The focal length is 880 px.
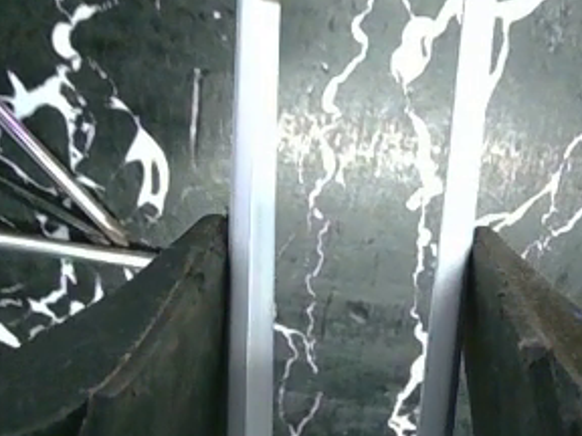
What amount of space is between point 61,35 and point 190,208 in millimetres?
65

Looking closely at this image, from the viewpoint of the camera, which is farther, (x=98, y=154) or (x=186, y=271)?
(x=98, y=154)

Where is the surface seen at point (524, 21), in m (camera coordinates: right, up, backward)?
(0.074, 0.062, -0.266)

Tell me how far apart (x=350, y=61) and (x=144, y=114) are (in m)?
0.064

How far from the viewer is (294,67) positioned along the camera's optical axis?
0.863 ft

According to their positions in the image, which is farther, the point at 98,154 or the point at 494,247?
the point at 98,154

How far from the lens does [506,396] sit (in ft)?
0.354

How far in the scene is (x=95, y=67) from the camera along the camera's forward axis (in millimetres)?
256

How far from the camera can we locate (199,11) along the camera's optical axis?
253 mm

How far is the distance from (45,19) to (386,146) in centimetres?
10.9

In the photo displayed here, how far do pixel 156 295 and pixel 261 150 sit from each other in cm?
3.1

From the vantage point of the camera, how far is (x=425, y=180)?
0.282 meters

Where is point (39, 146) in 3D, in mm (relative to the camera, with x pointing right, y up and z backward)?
(-71, 21, -255)

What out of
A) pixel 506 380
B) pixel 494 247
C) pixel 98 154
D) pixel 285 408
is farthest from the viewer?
pixel 285 408

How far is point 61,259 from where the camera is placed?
27.6 centimetres

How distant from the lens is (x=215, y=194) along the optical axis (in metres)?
0.274

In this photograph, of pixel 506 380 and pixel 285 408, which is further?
pixel 285 408

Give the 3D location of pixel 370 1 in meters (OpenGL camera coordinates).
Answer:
(0.024, 0.066, -0.258)

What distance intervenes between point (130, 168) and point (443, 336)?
0.157m

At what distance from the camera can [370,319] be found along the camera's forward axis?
0.298 m

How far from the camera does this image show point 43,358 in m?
0.092

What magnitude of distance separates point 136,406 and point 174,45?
7.16 inches

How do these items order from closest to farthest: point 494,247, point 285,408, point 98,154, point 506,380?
point 506,380 → point 494,247 → point 98,154 → point 285,408
